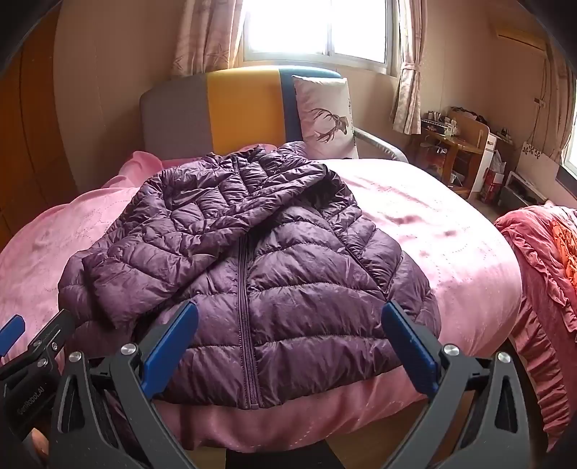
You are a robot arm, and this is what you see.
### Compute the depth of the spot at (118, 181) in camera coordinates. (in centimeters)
68.1 centimeters

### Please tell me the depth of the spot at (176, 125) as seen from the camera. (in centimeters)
93.6 centimeters

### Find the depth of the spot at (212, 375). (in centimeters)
15.9 centimeters

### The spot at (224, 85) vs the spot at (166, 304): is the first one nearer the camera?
No

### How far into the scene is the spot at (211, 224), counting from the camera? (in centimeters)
30.9 centimeters

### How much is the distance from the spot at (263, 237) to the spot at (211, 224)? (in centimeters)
7.8 centimeters

